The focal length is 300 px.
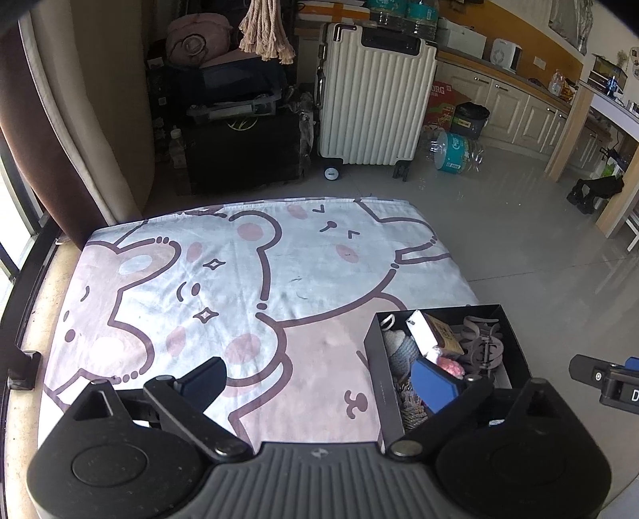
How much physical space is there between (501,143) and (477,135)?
50.6cm

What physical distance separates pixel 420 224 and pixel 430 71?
584mm

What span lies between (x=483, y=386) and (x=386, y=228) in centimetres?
49.8

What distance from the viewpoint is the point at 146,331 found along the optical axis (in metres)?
0.374

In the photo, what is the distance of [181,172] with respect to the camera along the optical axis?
77.7cm

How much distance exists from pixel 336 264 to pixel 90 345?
41.8cm

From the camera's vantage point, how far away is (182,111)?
738 millimetres

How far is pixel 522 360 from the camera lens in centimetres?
31.6

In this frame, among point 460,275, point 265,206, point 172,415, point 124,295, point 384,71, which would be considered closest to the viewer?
point 172,415

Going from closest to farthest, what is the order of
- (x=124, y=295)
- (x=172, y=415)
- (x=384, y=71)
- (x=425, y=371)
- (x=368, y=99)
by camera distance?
1. (x=172, y=415)
2. (x=425, y=371)
3. (x=124, y=295)
4. (x=384, y=71)
5. (x=368, y=99)

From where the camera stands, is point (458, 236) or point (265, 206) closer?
point (265, 206)

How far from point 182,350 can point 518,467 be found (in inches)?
15.33

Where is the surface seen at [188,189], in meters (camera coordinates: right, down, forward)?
(-0.402, -0.312, 0.823)

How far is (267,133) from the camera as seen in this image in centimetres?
76.2

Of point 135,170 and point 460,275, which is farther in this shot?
point 135,170

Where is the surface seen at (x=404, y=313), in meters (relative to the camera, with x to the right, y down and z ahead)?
(0.103, 0.028, 0.347)

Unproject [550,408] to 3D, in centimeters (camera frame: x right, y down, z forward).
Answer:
(7.4, 3.7, 6.8)

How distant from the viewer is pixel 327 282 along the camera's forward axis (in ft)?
1.496

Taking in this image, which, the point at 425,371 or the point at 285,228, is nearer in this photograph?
the point at 425,371

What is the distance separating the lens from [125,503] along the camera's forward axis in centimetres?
3.6

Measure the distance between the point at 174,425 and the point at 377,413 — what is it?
0.307 m

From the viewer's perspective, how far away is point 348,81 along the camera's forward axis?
71.5cm

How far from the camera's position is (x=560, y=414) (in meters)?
0.062
